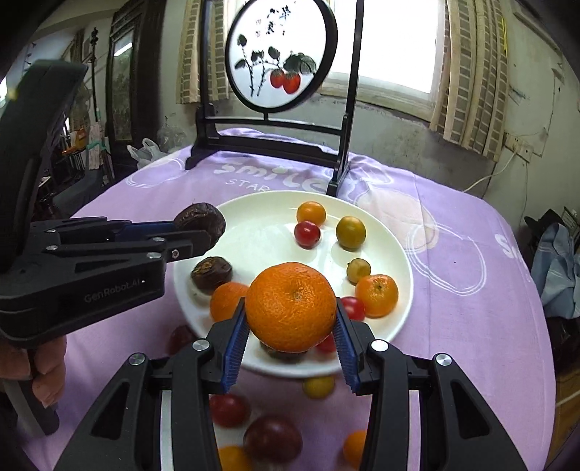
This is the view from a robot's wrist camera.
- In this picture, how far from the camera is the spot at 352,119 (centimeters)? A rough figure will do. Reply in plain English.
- Depth: 35 cm.
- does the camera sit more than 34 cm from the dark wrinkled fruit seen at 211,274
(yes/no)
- no
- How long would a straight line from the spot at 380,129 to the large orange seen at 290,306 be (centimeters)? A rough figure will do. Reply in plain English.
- Somewhere around 101 cm.
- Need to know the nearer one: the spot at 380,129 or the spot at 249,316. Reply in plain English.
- The nearer one is the spot at 249,316.
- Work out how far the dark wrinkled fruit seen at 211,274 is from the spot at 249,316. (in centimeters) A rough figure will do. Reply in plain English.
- Approximately 12 cm.
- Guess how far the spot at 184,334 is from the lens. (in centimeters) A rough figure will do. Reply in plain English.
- Roughly 15 cm from the viewpoint.
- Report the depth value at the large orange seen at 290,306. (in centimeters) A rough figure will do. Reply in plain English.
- About 10 cm from the camera.
